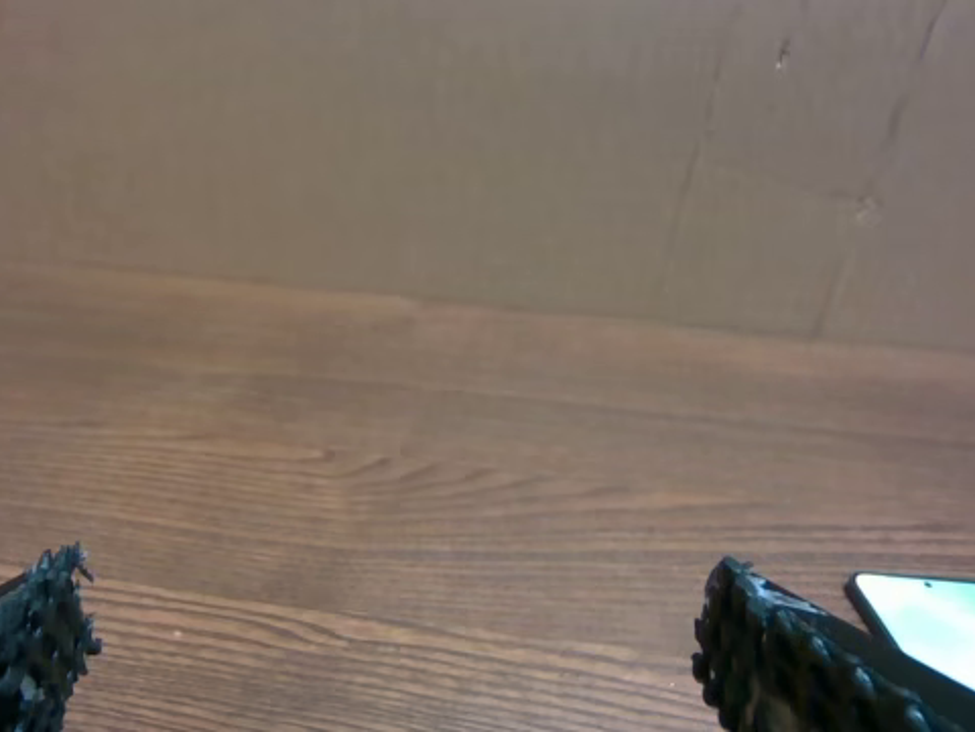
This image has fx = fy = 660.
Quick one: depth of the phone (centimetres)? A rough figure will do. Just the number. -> 30
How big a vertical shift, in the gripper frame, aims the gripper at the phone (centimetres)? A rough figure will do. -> down: 17
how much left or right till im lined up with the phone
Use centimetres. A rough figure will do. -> right: 26
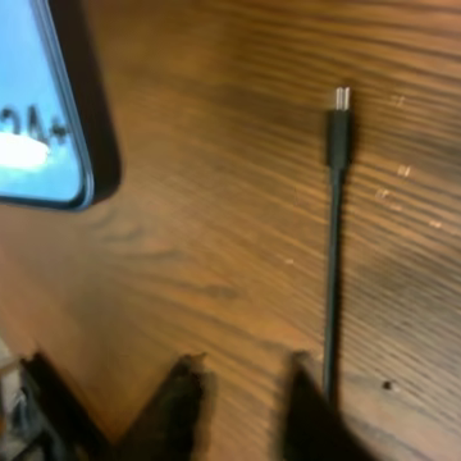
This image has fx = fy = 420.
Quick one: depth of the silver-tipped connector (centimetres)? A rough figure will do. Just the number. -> 15
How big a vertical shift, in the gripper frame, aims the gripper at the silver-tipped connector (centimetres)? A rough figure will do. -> up: 5
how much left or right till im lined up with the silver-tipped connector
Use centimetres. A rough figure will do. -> right: 3
